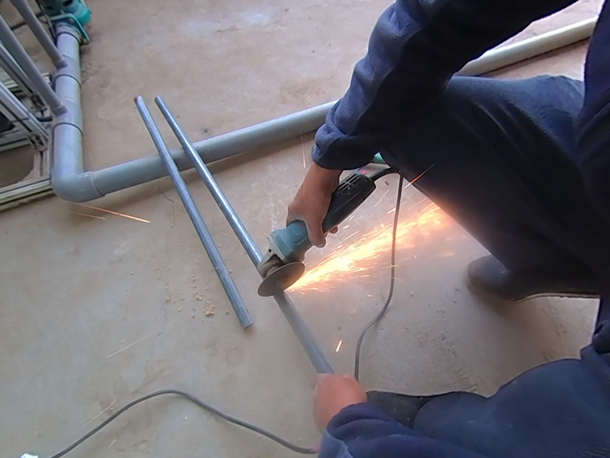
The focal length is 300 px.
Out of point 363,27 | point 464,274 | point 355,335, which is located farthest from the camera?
point 363,27

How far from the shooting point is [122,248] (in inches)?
29.71

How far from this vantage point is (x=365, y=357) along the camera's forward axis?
611 millimetres

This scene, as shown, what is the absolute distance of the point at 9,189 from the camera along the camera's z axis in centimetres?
80.2

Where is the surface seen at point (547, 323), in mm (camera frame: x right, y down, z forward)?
(520, 202, 637)

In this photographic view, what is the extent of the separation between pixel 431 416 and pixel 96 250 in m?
0.80

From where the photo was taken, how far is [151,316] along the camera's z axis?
664 mm

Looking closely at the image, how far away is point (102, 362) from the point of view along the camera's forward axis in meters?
0.61

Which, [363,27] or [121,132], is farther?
[363,27]

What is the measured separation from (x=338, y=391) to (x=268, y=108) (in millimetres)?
884

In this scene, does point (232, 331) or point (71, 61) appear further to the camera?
point (71, 61)

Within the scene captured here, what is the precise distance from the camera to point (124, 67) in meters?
1.19

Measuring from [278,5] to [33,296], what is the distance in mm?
1431

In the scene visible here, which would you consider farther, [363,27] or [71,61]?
[363,27]

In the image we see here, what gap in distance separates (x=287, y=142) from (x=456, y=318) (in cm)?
64.8

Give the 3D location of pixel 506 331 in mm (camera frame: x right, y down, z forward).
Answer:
(431, 218, 634)

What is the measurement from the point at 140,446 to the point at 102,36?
4.958ft

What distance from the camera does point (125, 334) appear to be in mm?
644

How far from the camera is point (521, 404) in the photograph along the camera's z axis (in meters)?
0.25

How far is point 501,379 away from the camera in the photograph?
58.2 centimetres

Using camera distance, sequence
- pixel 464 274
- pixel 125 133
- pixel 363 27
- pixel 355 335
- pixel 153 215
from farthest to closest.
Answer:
pixel 363 27 → pixel 125 133 → pixel 153 215 → pixel 464 274 → pixel 355 335

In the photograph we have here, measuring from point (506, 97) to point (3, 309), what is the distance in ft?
3.49

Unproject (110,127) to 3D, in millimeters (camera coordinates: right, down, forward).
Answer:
(-639, -334, 975)
